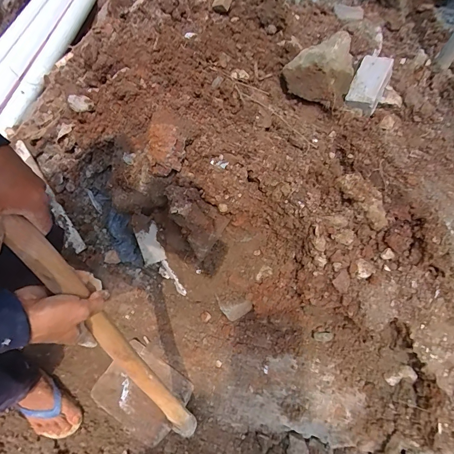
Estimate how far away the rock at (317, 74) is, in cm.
110.4
